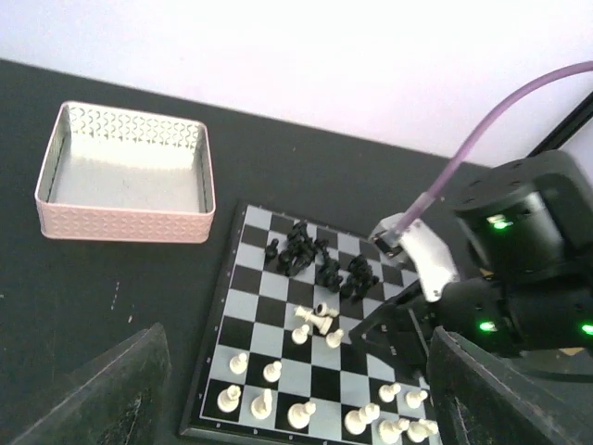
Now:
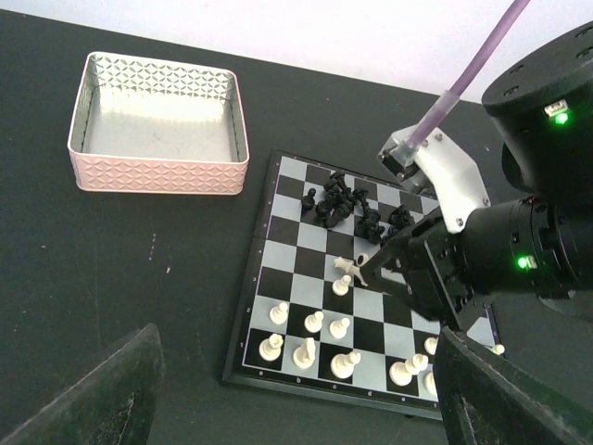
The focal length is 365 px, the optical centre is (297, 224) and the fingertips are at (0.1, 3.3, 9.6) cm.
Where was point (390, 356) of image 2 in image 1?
[346, 404]
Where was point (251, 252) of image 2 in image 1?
[214, 301]
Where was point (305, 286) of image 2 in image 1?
[265, 335]
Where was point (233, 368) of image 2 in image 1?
[191, 420]
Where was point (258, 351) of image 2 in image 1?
[217, 403]
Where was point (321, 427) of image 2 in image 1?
out of view
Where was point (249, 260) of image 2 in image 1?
[212, 308]
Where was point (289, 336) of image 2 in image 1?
[248, 387]
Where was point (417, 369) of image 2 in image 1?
[369, 418]
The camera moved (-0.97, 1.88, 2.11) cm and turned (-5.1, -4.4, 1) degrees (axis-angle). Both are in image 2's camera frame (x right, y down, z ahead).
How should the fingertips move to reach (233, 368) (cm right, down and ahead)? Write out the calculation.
Same point in image 1: (191, 420)
Lens distortion: small, but the point shifts too little to triangulate reliably
Depth by eye ≈ 28.9 cm
Right of the camera = (x − centre x) × depth / focal length = (233 − 297) × 28.9 / 365 = -5.1 cm
Down from the camera = (y − centre y) × depth / focal length = (368 − 224) × 28.9 / 365 = 11.4 cm
Offset = (right, down, depth) − fingertips = (-5.1, 11.4, 28.9) − (0.1, 3.3, 9.6) = (-5.2, 8.1, 19.3) cm
Between the fingers? no
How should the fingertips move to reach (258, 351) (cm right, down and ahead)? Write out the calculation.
Same point in image 1: (217, 403)
Lens distortion: small, but the point shifts too little to triangulate reliably
Depth by eye ≈ 30.2 cm
Right of the camera = (x − centre x) × depth / focal length = (258 − 297) × 30.2 / 365 = -3.2 cm
Down from the camera = (y − centre y) × depth / focal length = (351 − 224) × 30.2 / 365 = 10.5 cm
Offset = (right, down, depth) − fingertips = (-3.2, 10.5, 30.2) − (0.1, 3.3, 9.6) = (-3.3, 7.2, 20.6) cm
Between the fingers? no
